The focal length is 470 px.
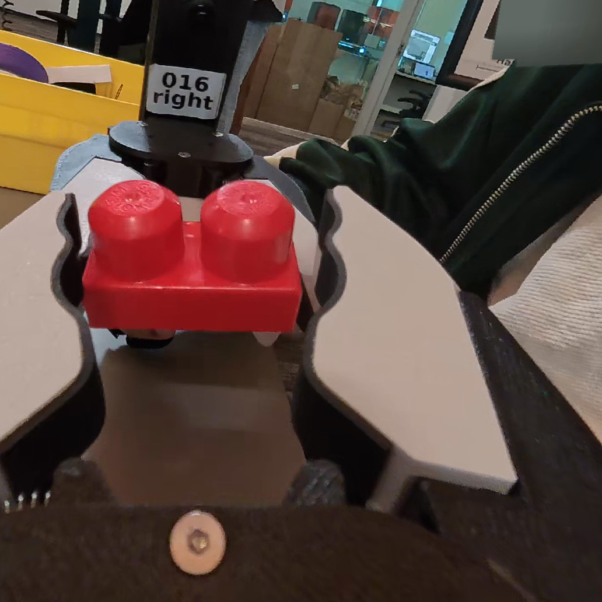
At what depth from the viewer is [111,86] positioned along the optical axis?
49.1 centimetres

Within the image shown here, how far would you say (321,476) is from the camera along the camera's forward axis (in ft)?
0.214

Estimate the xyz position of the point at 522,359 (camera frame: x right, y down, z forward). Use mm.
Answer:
(33, 8, 86)

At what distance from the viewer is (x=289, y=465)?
0.253 meters

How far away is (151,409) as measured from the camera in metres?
0.244

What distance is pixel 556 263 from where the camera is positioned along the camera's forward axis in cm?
29.0

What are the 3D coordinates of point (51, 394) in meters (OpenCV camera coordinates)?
(-0.038, 0.014, 0.067)

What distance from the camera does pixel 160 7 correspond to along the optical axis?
0.606ft

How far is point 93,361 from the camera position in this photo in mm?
72

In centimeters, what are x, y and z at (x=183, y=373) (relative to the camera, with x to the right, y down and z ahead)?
(-7.1, 4.0, 27.3)

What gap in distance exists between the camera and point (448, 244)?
1.246 ft

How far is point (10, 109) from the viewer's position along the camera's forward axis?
0.314 m

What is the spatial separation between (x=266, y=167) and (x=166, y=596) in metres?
0.202
